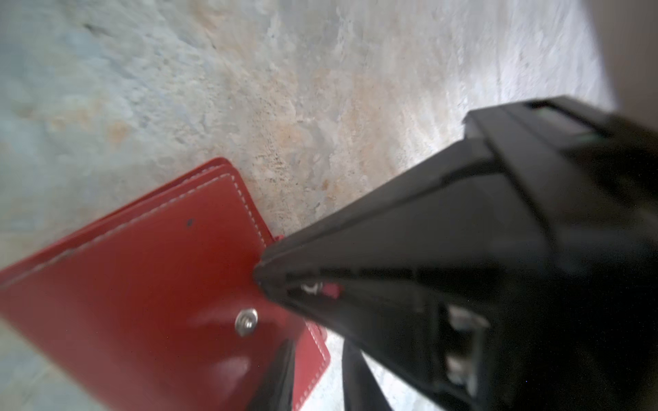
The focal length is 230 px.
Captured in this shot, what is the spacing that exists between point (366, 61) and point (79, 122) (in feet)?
0.391

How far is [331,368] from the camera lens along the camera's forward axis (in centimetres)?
13.3

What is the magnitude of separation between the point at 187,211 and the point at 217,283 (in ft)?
0.087

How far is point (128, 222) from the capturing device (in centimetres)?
7.0

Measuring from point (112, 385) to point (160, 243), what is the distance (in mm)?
44

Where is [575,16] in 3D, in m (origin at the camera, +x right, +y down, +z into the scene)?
(0.263, -0.193, 0.236)

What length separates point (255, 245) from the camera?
0.092 metres

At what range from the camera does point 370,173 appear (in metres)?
0.129

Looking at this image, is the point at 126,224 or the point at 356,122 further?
the point at 356,122

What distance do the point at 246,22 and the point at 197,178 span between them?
0.197 feet

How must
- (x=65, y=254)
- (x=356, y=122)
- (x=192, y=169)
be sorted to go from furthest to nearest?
(x=356, y=122) → (x=192, y=169) → (x=65, y=254)

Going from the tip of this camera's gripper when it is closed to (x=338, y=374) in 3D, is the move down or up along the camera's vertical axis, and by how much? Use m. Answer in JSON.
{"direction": "down", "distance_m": 0.037}

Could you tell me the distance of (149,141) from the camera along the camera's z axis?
7.9 centimetres

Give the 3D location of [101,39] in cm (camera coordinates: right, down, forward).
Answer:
(-6.6, -5.1, 7.0)

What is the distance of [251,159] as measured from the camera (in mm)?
96

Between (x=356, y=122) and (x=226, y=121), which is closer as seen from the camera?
(x=226, y=121)

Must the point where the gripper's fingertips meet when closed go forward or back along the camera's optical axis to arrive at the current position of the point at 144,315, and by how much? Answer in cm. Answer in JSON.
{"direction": "back", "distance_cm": 1.9}

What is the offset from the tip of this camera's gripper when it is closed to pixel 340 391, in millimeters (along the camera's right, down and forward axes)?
(15, 49, 47)

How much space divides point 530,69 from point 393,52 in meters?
0.172

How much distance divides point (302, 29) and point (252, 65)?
29mm

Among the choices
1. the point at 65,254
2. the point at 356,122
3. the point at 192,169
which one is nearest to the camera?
the point at 65,254

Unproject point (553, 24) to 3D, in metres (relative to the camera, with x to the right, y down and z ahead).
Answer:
(0.220, -0.169, 0.215)

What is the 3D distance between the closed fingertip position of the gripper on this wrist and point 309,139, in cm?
8.6

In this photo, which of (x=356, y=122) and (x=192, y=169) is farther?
(x=356, y=122)

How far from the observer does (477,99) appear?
172mm

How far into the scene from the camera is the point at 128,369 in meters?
0.074

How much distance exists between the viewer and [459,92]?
0.524 feet
